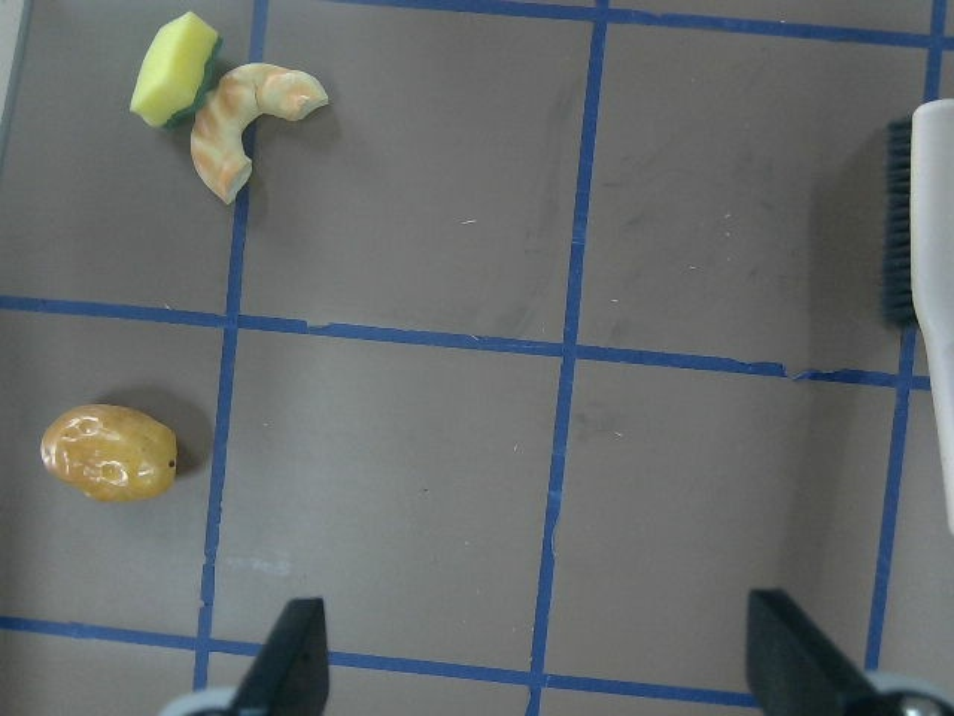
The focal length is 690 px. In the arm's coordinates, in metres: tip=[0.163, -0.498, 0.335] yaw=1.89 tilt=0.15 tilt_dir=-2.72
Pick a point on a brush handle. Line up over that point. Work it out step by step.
Brush handle: pixel (932, 127)
Going straight down, the gripper lands at: (509, 460)
Error right in the image ≈ 0.268 m
Error up in the image ≈ 0.207 m
Image right, in the arm's axes = (cos(yaw), sin(yaw)) = (cos(1.89), sin(1.89)) = (-0.314, 0.949)
Image up, in the arm's axes = (-sin(yaw), cos(yaw)) = (-0.949, -0.314)
Move = error right * image right + error up * image up = 0.268 * (-0.314, 0.949) + 0.207 * (-0.949, -0.314) = (-0.281, 0.189) m
Target = tip + move = (0.163, -0.498) + (-0.281, 0.189) = (-0.118, -0.309) m
Distance to move = sqrt((-0.281)^2 + 0.189^2) = 0.339 m
Lined up to begin with (within 0.02 m)? 0.339 >= 0.02, so no
